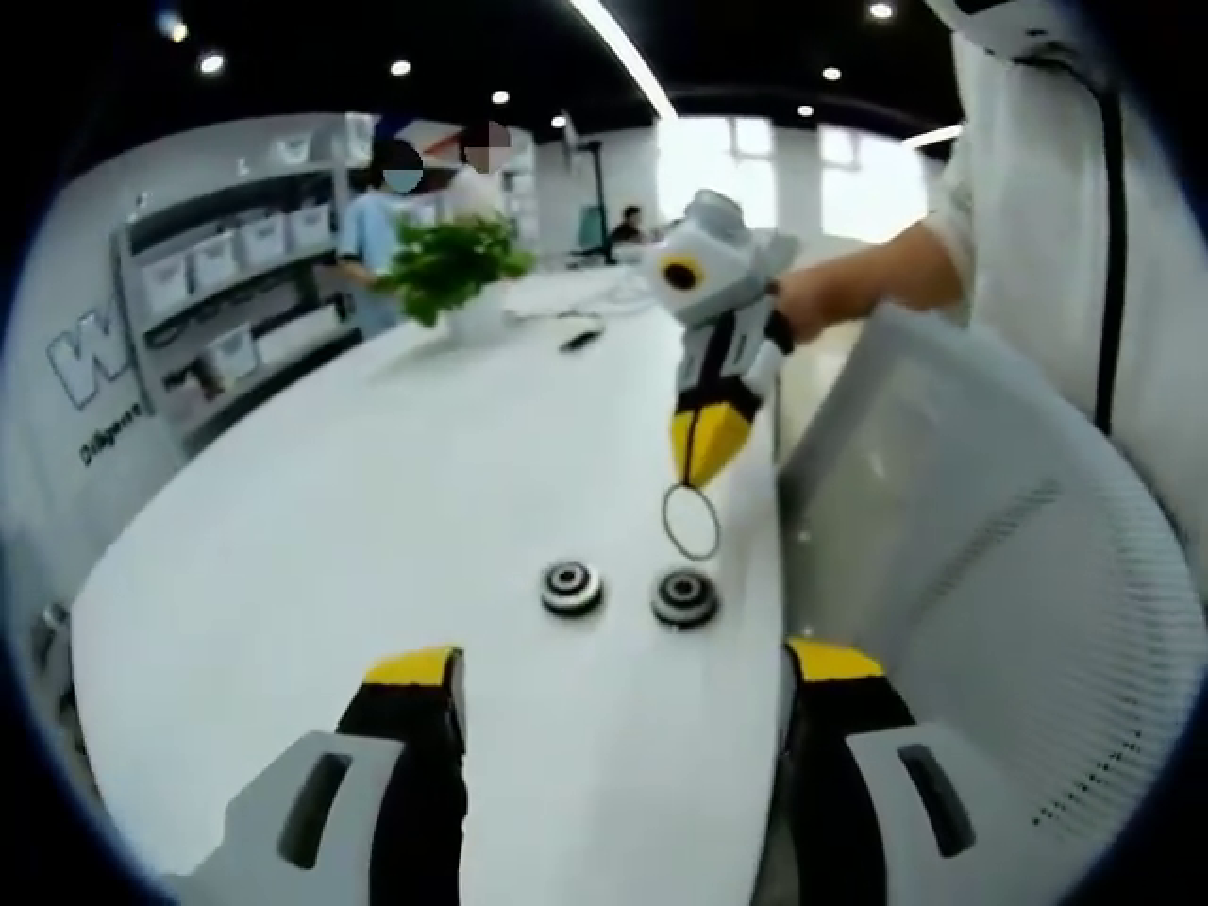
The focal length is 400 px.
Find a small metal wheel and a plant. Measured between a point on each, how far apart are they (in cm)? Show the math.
Small metal wheel: at (572, 586), depth ≈ 25.0 cm
Plant: at (446, 263), depth ≈ 69.3 cm
Difference across the image ≈ 57.9 cm
Depth difference = 69.3 - 25.0 = 44.3 cm
Total distance = √(difference across the image² + depth difference²) = √(57.9² + 44.3²) = 72.9 cm
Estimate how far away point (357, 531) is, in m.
0.334
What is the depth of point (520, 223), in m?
3.875
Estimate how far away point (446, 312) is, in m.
0.792
